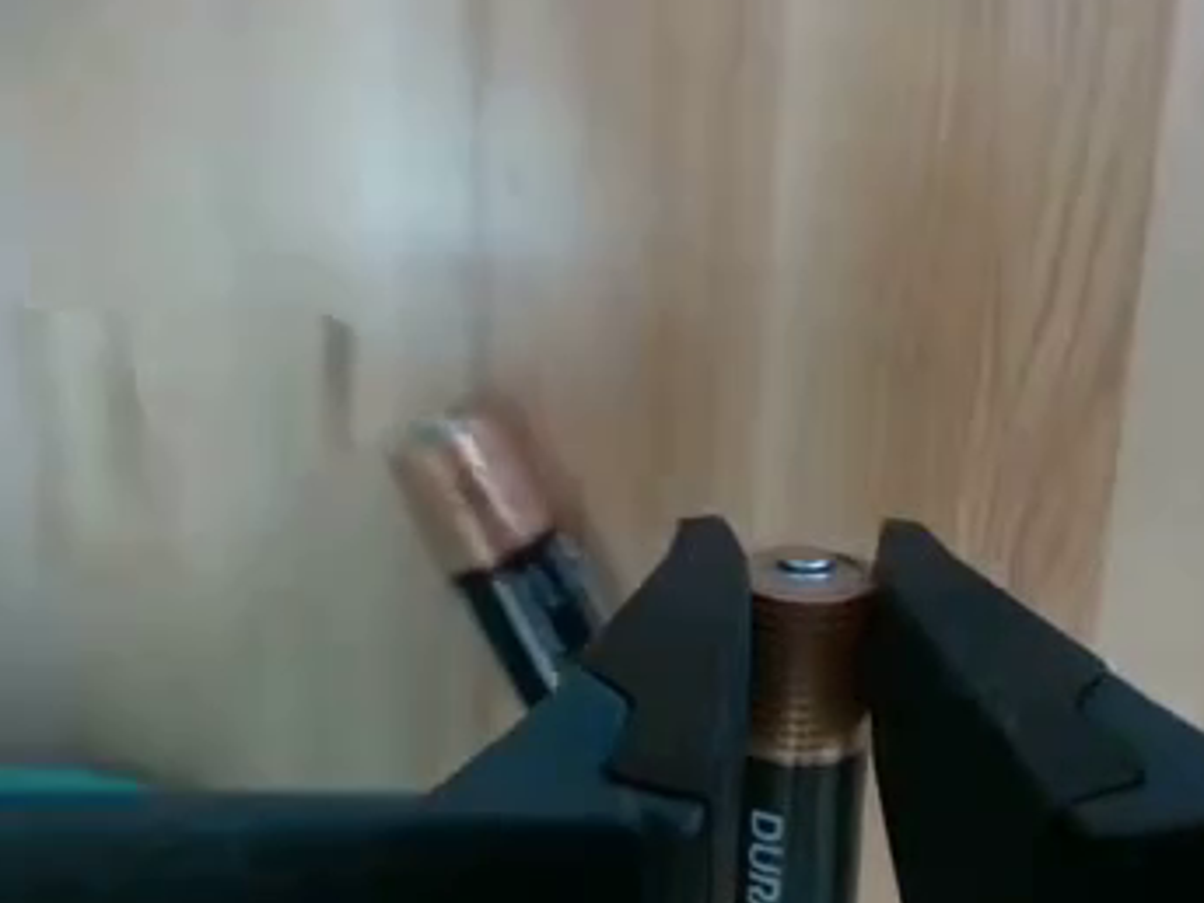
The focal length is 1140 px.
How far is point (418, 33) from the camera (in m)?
0.125
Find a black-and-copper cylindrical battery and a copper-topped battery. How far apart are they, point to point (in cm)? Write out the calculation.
Black-and-copper cylindrical battery: at (803, 775), depth ≈ 9.2 cm
Copper-topped battery: at (810, 582), depth ≈ 9.4 cm
Difference in the image plane ≈ 1.5 cm
Depth difference = 9.4 - 9.2 = 0.2 cm
Straight-line distance = √(difference in the image plane² + depth difference²) = √(1.5² + 0.2²) = 1.5 cm
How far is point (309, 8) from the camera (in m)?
0.124
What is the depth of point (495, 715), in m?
0.143
